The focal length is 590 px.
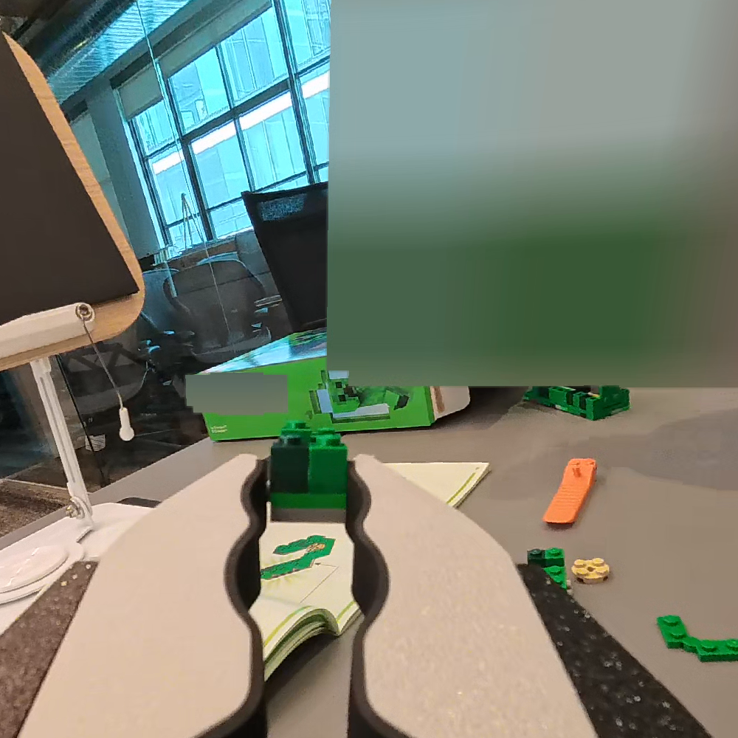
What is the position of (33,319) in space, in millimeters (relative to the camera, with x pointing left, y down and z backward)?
(220, -29, -382)

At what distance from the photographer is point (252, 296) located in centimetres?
411.7

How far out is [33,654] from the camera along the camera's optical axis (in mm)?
67

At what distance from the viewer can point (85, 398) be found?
3.141m

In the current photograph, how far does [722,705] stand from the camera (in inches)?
7.55

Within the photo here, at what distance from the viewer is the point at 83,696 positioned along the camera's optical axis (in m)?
0.062

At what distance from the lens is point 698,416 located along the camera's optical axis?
0.449 m

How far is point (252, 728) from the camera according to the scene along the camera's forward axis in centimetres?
6.1

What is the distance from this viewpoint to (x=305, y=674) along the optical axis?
0.237 metres

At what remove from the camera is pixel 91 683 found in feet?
0.209
